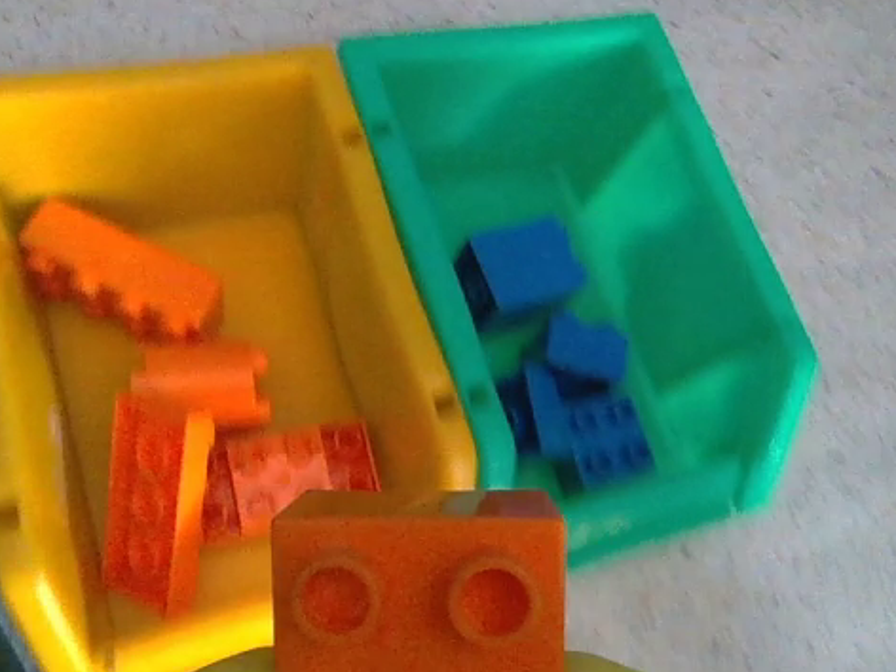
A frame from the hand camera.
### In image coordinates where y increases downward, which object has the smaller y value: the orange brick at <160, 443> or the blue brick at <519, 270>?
the blue brick

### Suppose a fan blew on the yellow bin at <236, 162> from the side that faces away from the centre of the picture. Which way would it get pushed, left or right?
right

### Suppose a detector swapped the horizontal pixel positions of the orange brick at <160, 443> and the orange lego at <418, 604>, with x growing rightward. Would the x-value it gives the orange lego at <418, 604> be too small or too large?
too small

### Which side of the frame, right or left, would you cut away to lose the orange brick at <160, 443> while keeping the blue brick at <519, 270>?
left

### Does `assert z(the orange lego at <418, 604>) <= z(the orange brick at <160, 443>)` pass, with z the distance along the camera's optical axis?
yes

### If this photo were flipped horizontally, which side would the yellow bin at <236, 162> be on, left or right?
right

